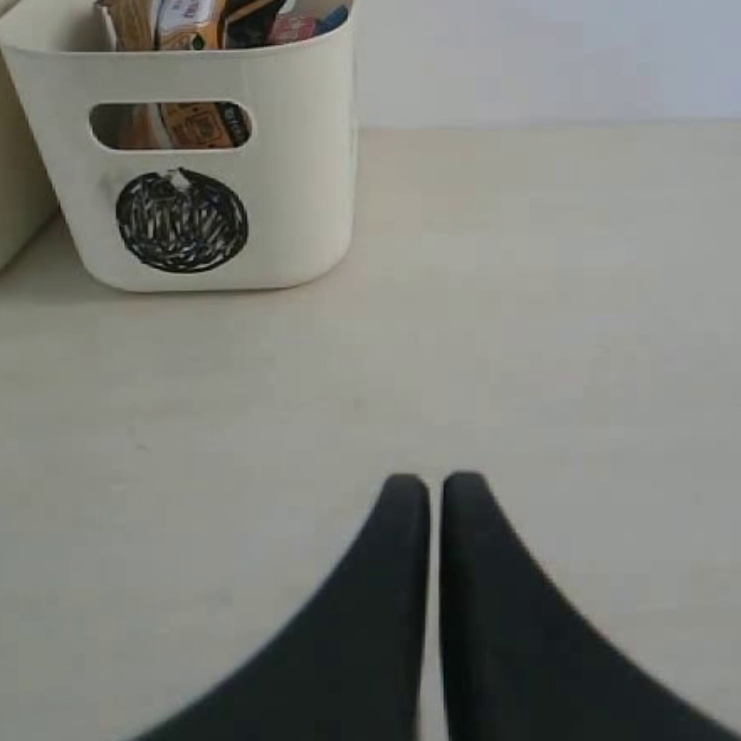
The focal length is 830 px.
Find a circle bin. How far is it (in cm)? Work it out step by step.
Location: (271, 200)
Edge pixels: (29, 116), (355, 116)
Size in the image = 355 − 29 = 326 px
True size ≈ 16.2 cm
Distance = focal length × true size ÷ size in the image = 830 × 16.2 ÷ 326 = 41.2 cm
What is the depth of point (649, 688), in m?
0.068
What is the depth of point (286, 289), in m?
0.485
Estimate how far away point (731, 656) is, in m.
0.295
